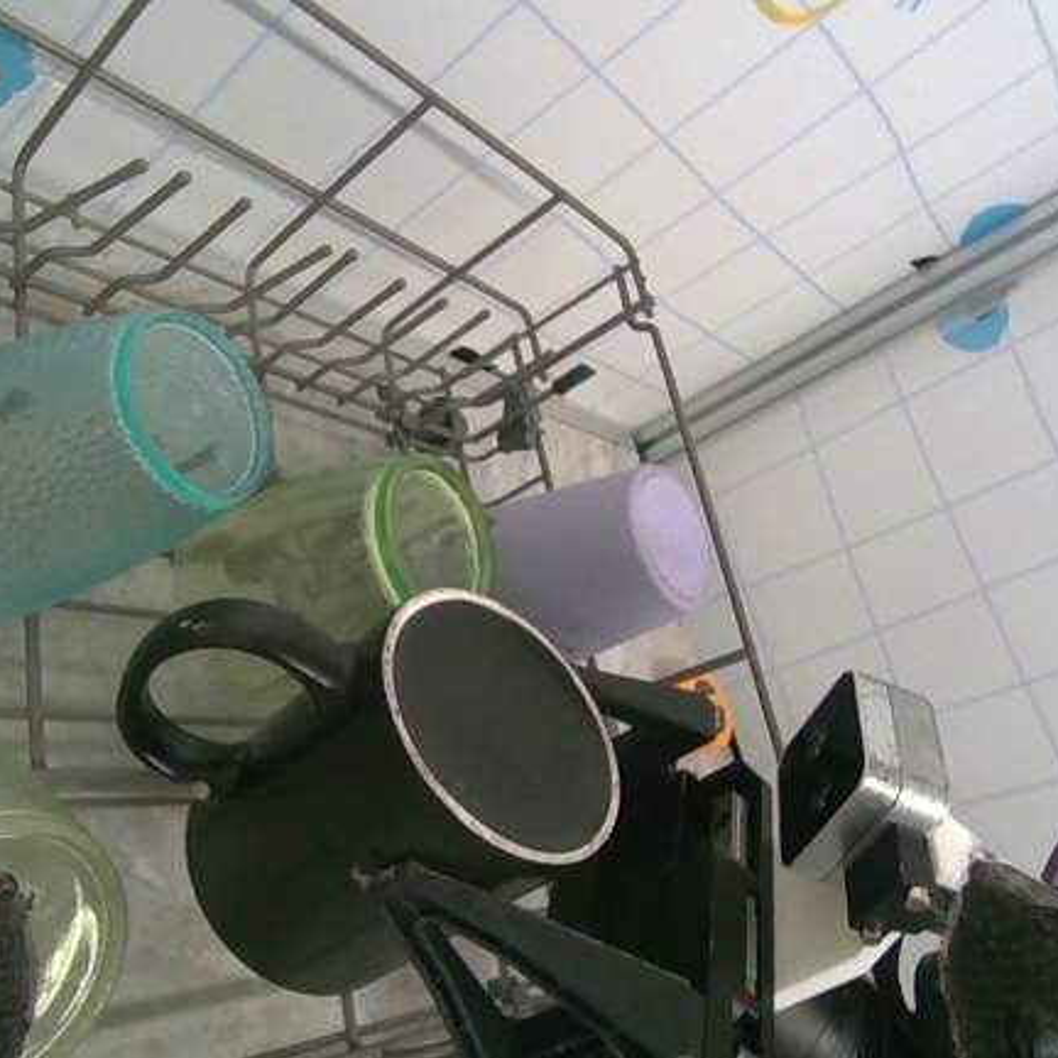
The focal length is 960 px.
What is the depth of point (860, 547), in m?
0.766
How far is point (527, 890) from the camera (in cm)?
22.9
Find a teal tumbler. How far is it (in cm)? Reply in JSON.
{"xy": [67, 466], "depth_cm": 23.4}
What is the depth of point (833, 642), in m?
0.773
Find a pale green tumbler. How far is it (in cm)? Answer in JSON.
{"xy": [336, 542], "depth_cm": 30.8}
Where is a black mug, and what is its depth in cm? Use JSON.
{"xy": [410, 784], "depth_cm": 21.5}
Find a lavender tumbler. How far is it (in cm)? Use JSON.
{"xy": [608, 552], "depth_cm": 35.8}
